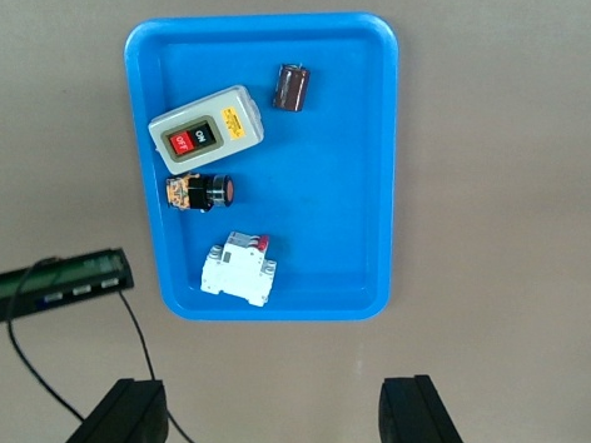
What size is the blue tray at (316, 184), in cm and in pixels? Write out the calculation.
Physical size ~ 32.9 cm
Edges: (261, 15), (261, 319)
Apparent size = 319 - 15 = 304 px
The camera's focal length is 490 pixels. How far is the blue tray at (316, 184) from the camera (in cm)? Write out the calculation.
Distance = focal length * physical size / apparent size = 490 * 32.9 / 304 = 53.0 cm
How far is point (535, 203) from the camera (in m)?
0.538
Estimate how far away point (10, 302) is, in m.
0.392
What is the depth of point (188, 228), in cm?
56.3
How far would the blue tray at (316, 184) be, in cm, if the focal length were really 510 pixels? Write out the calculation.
Distance = focal length * physical size / apparent size = 510 * 32.9 / 304 = 55.2 cm
